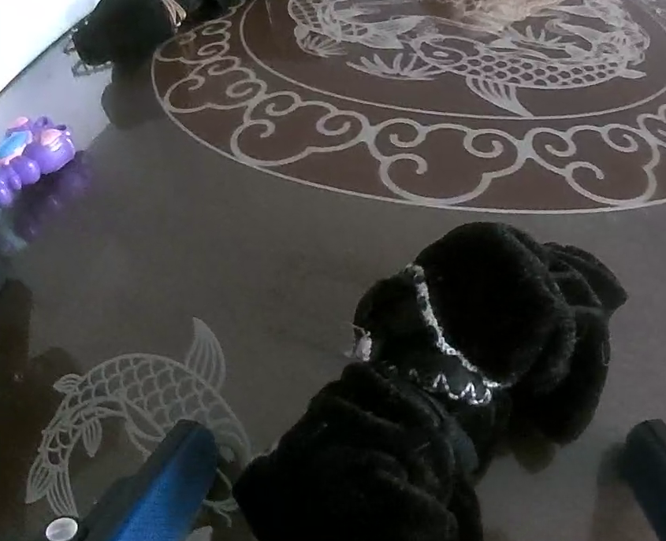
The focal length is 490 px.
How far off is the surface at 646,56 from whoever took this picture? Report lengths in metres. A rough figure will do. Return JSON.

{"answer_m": 0.20}

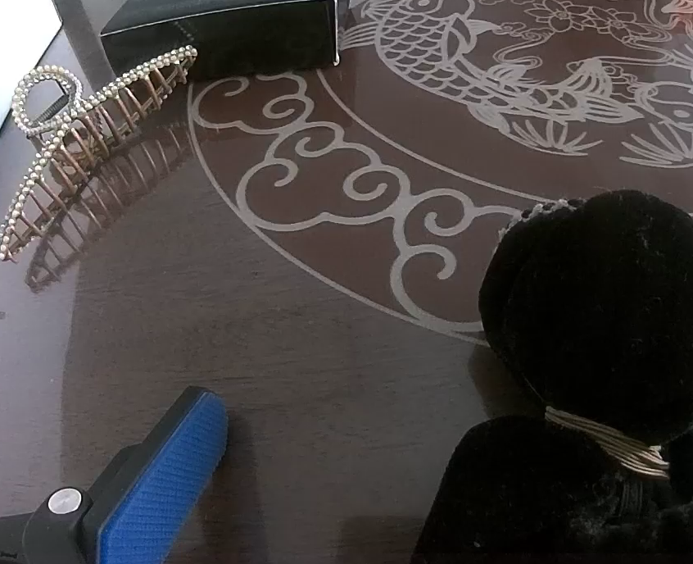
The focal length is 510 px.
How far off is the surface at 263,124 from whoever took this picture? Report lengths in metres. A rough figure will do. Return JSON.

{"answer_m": 0.18}

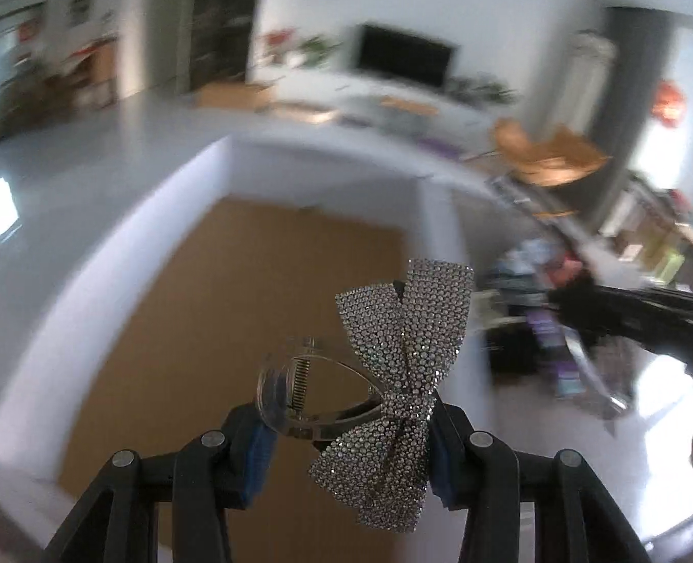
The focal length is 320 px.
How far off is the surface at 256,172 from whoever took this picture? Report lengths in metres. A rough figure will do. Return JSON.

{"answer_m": 0.42}

